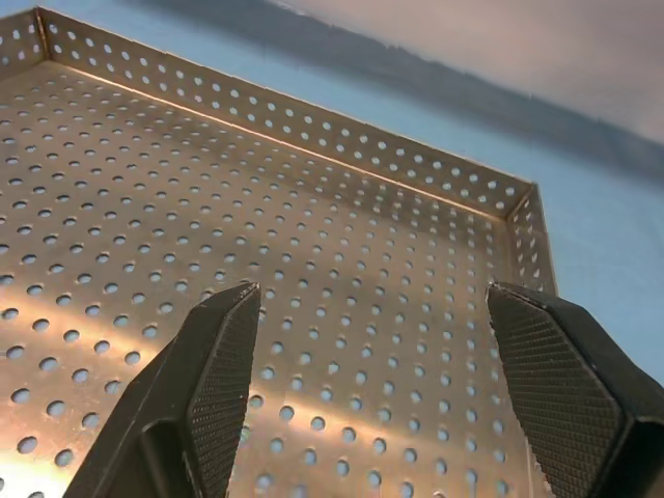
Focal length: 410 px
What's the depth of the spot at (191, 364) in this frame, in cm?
The spot at (191, 364) is at a depth of 6.7 centimetres.

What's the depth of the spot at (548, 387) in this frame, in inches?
The z-distance from the camera to the spot at (548, 387) is 3.0 inches.

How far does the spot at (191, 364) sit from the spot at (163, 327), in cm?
Taking depth into account, the spot at (163, 327) and the spot at (191, 364) are 15.2 centimetres apart.

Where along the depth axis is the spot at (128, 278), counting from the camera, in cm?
The spot at (128, 278) is at a depth of 21.9 centimetres.

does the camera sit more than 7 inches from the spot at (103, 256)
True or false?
true

